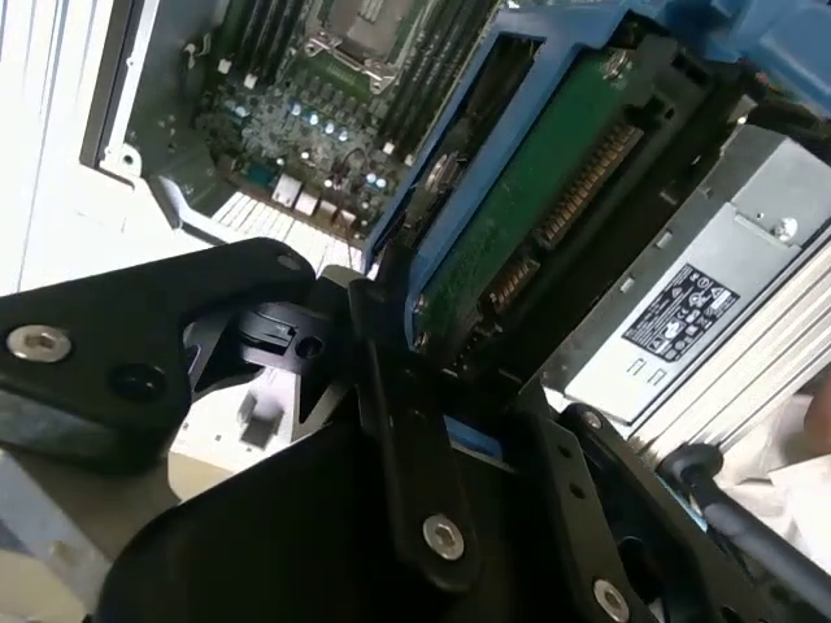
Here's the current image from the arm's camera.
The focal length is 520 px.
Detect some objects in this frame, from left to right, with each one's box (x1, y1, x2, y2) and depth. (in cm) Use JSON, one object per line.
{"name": "green circuit board", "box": [195, 0, 499, 241], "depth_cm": 42.0}
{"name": "green circuit board", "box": [416, 51, 638, 344], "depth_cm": 9.4}

